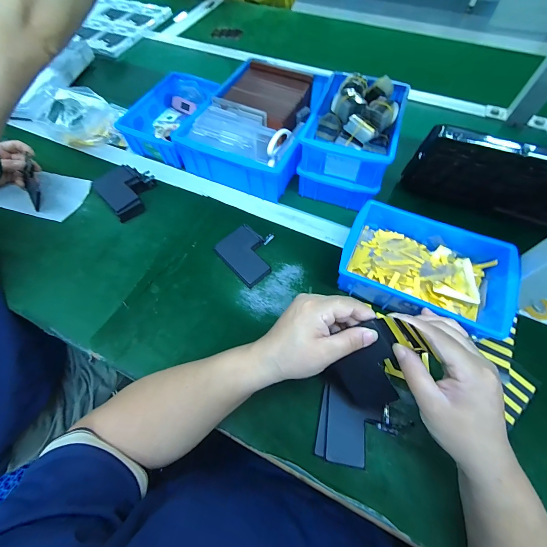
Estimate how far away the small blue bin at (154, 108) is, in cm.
56.9
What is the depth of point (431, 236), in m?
0.358
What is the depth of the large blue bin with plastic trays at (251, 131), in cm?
55.1
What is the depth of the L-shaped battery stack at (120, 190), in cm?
49.4
